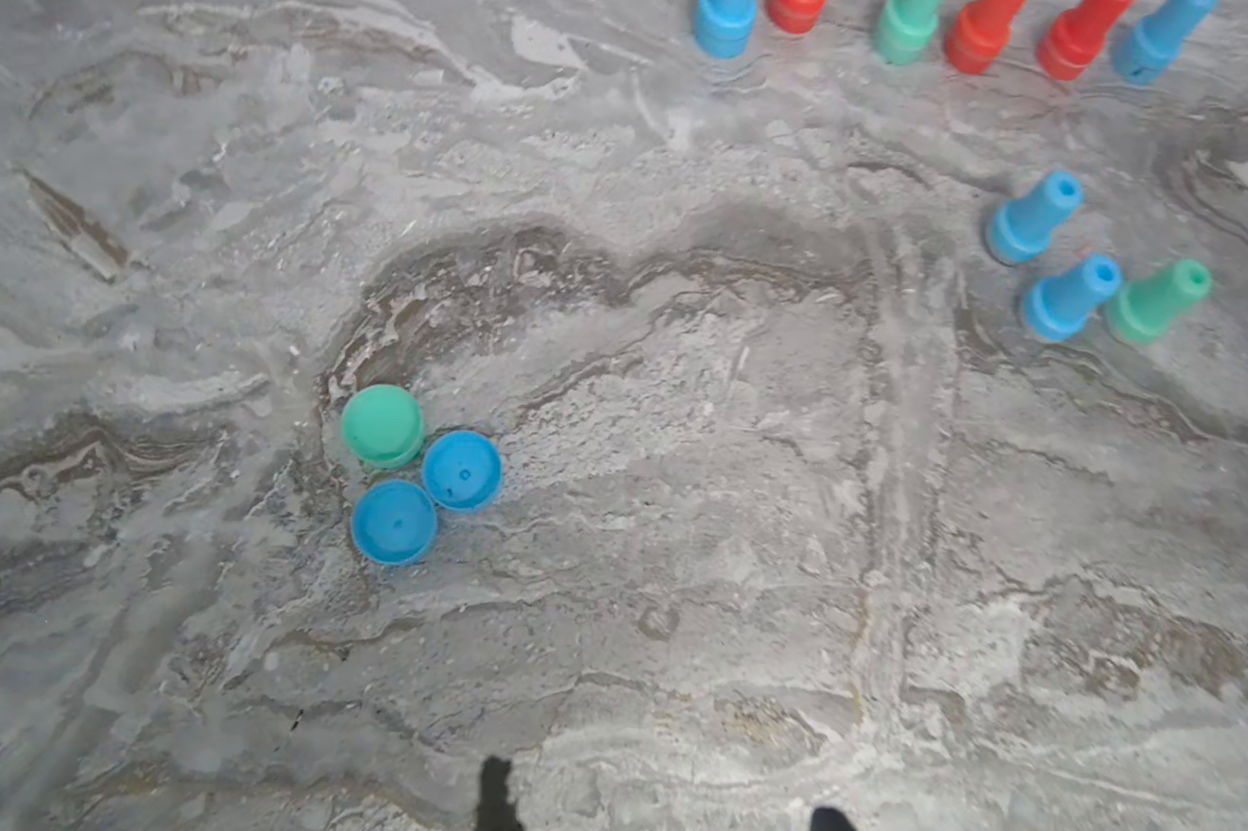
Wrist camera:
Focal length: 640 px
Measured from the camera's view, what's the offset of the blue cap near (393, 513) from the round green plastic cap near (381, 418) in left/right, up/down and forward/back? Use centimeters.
0.7 to the right, 3.0 down, 0.7 back

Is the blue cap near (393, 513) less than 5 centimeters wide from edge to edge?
yes

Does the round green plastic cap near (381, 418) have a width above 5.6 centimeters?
no

